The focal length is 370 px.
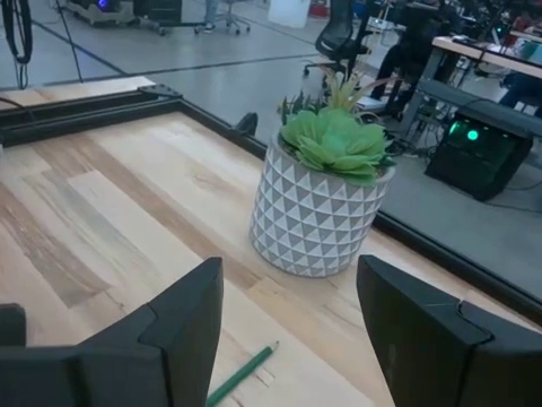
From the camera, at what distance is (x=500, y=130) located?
8.028 feet

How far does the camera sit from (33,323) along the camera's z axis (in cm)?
29.0

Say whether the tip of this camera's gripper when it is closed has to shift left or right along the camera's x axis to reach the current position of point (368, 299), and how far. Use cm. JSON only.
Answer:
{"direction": "right", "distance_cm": 1.9}

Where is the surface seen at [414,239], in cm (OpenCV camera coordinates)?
(19.0, 4.7, 49.3)

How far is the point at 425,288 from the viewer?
8.3 cm

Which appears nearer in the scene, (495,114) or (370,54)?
(495,114)

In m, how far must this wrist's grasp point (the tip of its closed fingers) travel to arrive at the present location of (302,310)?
0.273

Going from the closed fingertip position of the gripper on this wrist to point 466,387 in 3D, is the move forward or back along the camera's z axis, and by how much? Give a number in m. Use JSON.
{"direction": "back", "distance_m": 0.048}

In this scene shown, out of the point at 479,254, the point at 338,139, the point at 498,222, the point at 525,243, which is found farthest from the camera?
the point at 498,222

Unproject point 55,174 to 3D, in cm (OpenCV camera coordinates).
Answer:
(-27.4, -3.7, 45.4)

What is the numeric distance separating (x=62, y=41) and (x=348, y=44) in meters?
2.798

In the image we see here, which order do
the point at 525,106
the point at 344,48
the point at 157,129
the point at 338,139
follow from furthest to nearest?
the point at 344,48 > the point at 525,106 > the point at 157,129 > the point at 338,139

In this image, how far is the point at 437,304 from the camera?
74 mm

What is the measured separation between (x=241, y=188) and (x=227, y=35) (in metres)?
5.143

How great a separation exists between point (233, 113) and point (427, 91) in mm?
1492

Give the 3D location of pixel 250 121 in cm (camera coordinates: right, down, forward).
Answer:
(-3.7, -14.3, 64.2)

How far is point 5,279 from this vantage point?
317mm

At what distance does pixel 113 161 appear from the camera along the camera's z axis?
20.03 inches

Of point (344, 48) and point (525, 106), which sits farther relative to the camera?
point (344, 48)

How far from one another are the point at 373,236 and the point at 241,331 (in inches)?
9.65

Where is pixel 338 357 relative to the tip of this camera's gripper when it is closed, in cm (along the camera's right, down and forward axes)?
(5.4, 12.0, 22.2)

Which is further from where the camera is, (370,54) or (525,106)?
(370,54)

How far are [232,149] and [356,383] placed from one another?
0.408 meters

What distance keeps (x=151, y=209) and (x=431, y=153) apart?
113.32 inches

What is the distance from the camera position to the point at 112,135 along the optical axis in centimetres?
56.8

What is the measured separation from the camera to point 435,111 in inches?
118.49

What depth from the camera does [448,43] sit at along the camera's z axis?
8.519 ft
